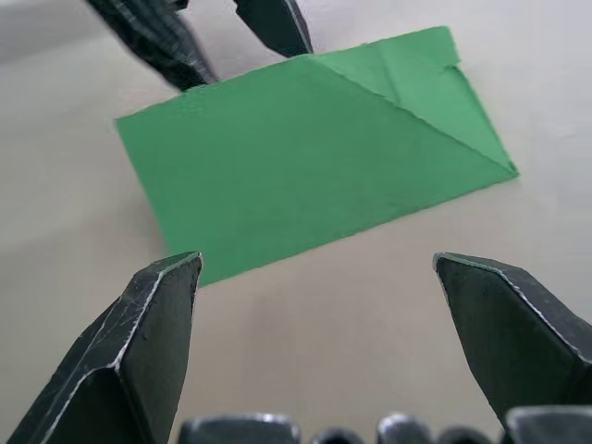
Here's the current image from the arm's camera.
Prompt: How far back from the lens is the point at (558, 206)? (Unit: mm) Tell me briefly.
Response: That's 148 millimeters.

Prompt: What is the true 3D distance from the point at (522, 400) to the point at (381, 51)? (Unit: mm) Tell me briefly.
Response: That's roughly 139 millimeters.

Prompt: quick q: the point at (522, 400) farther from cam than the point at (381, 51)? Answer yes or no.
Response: no

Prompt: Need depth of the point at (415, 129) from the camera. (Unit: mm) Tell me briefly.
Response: Maybe 155 millimeters.

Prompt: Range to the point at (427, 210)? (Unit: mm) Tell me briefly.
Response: I'd estimate 150 millimeters.

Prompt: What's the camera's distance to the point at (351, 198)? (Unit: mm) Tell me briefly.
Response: Somewhere near 152 millimeters.

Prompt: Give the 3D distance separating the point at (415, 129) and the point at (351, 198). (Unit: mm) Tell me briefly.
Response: Roughly 41 millimeters.

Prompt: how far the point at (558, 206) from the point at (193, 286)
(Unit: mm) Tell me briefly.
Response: I get 147 millimeters.

